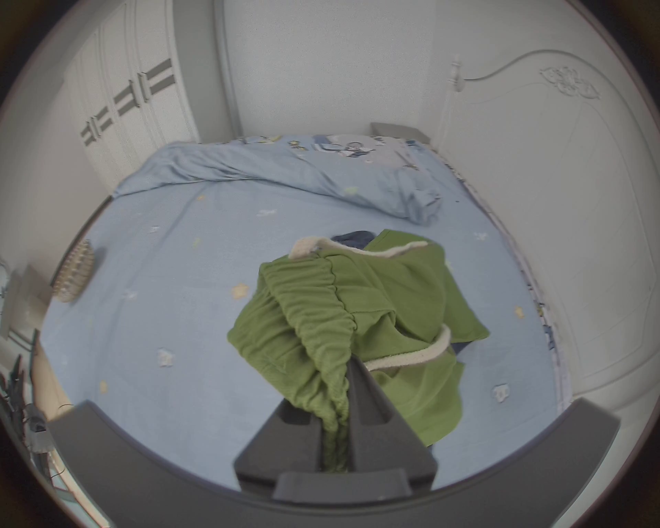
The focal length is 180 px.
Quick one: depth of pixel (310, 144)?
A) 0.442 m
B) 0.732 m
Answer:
B)
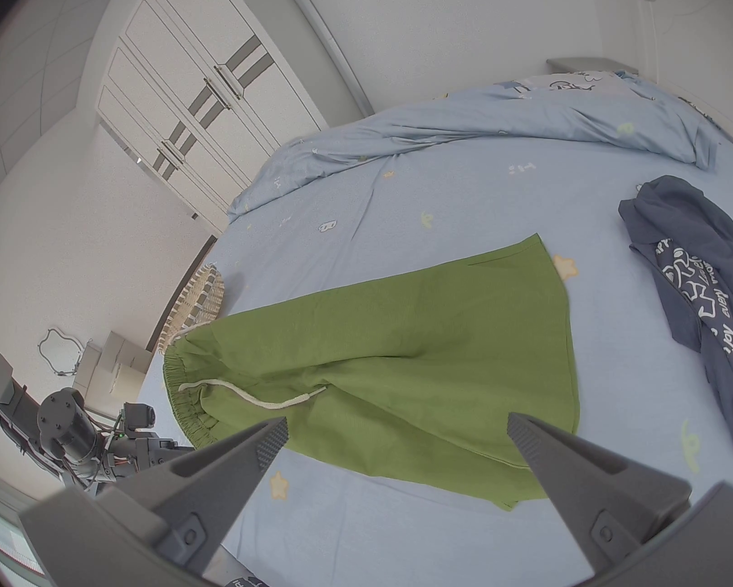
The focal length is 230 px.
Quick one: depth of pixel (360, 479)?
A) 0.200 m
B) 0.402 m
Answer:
A)
